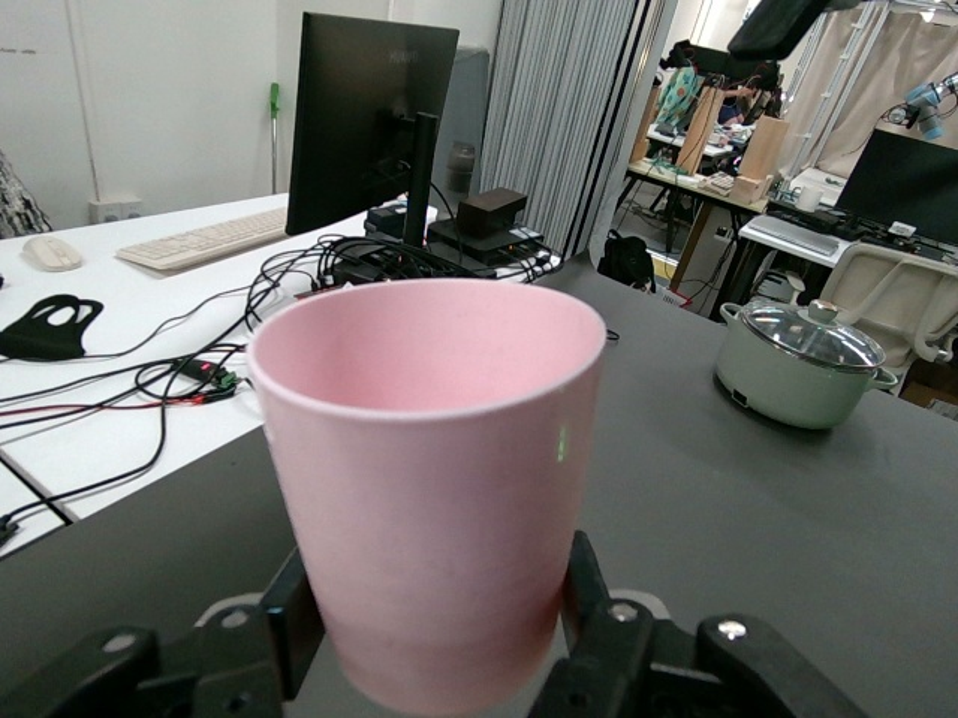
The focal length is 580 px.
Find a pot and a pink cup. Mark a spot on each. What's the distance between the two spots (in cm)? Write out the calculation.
Pot: pixel (794, 365), depth: about 92.0 cm
Pink cup: pixel (427, 597), depth: about 10.3 cm
Difference across the image: about 50.6 cm
Depth difference = 92.0 - 10.3 = 81.7 cm
Total distance = sqrt(difference across the image^2 + depth difference^2) = sqrt(50.6^2 + 81.7^2) = 96.1 cm
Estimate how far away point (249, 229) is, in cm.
122.5
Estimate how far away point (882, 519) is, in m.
0.822
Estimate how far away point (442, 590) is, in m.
0.102
